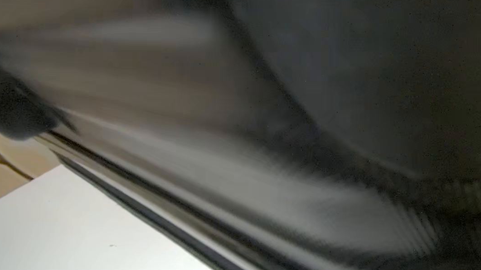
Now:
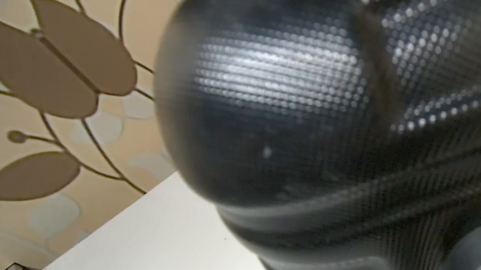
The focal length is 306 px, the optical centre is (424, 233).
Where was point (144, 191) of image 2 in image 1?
[30, 176]
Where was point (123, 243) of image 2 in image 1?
out of view
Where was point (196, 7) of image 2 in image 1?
moved
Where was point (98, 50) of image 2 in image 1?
out of view
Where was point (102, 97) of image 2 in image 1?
out of view
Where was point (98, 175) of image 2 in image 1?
out of view
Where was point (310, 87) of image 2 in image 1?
out of view
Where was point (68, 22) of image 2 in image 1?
out of view
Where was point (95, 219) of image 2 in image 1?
out of view
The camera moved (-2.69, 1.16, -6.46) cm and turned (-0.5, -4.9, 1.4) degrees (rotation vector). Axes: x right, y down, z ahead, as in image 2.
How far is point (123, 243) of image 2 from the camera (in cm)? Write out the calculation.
Match in image 1: out of view, so can't triangulate
Estimated depth ≈ 44.8 cm
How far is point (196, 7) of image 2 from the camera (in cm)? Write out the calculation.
Match in image 1: it moved, so can't triangulate
Estimated depth ≈ 6.2 cm
